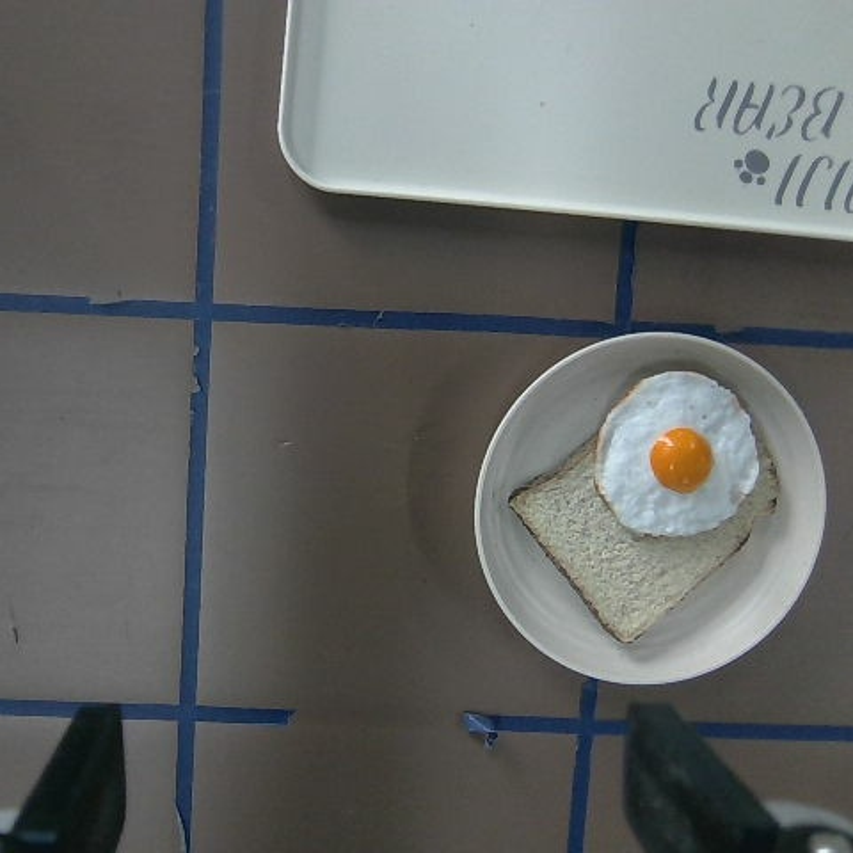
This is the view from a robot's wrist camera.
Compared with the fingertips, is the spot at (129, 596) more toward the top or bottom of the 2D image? The spot at (129, 596) is nearer the top of the 2D image than the fingertips.
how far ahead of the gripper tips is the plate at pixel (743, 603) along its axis Along the gripper's pointing direction, the plate at pixel (743, 603) lies ahead of the fingertips by 31.1cm.
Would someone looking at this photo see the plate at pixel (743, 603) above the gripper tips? Yes.
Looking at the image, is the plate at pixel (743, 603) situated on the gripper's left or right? Compared with the jaws, the plate at pixel (743, 603) is off to the right.
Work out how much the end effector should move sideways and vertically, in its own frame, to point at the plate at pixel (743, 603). The in-plane displacement from the gripper axis to the plate at pixel (743, 603) amounts to 24.4cm to the right and 7.7cm down.
